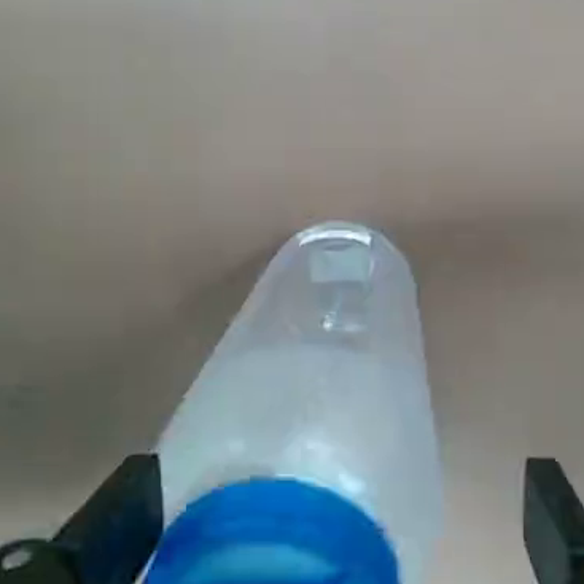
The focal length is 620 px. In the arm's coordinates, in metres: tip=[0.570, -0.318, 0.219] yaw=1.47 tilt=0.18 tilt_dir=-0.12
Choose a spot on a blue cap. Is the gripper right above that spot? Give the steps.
Blue cap: at (266, 562)
Going straight down, the gripper lands at: (347, 462)
Offset right in the image ≈ -0.015 m
Offset up in the image ≈ -0.003 m
Image right, in the arm's axes = (cos(yaw), sin(yaw)) = (cos(1.47), sin(1.47)) = (0.101, 0.995)
Image up, in the arm's axes = (-sin(yaw), cos(yaw)) = (-0.995, 0.101)
Move = offset right × image right + offset up × image up = -0.015 × (0.101, 0.995) + (-0.003) × (-0.995, 0.101) = (0.001, -0.015) m
Target = tip + move = (0.570, -0.318) + (0.001, -0.015) = (0.571, -0.333) m
Distance to move = √(0.001² + (-0.015)²) = 0.015 m
Lined up (within 0.02 m)? 0.015 < 0.02, so yes
